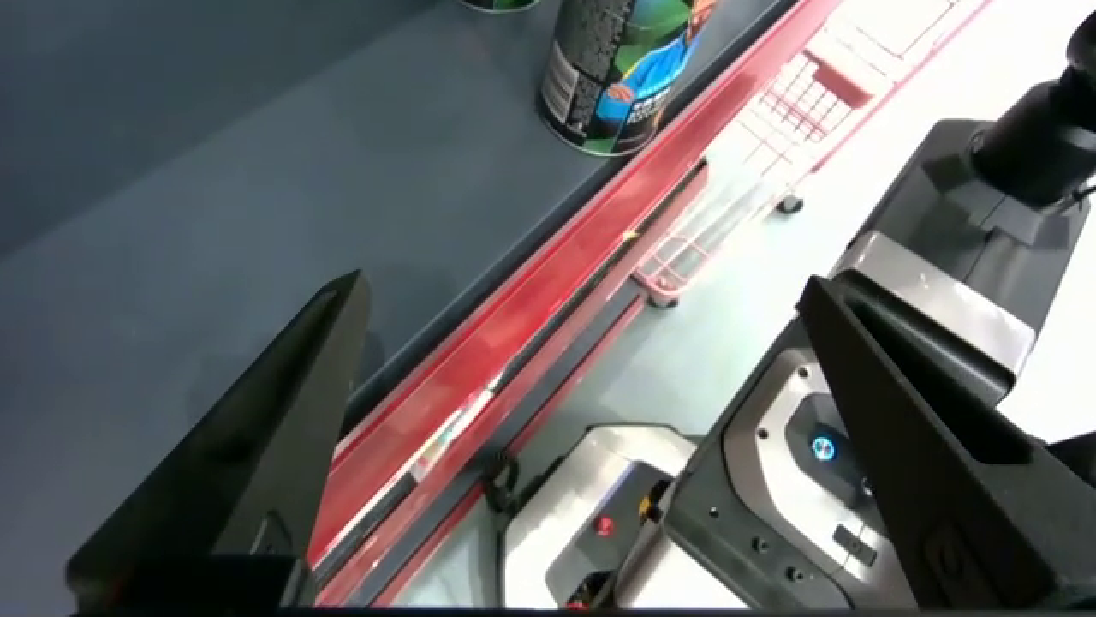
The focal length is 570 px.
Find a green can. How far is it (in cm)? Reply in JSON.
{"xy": [625, 40], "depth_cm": 23.5}
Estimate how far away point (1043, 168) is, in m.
0.456
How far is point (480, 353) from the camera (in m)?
0.257
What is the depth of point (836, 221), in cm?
166.7
